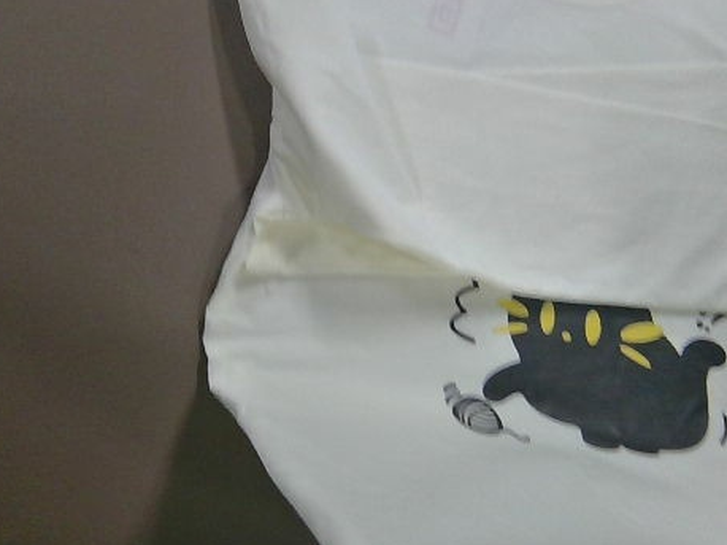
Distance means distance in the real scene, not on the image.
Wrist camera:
Measure the point at (x=173, y=259) to the point at (x=602, y=266), straight line. about 26.3 cm
Of the point at (x=330, y=377) and the point at (x=584, y=59), which sits deeper in the scene? the point at (x=584, y=59)
Work out how far the point at (x=586, y=361) is from the camera's viewpoint. about 45.4 cm
The point at (x=330, y=377) is how far from the point at (x=416, y=299)? about 6.8 cm
I need to know if the point at (x=389, y=326) is closer than 30 cm to the camera. no
Estimate how far from the lens the point at (x=602, y=266) is. about 47.1 cm
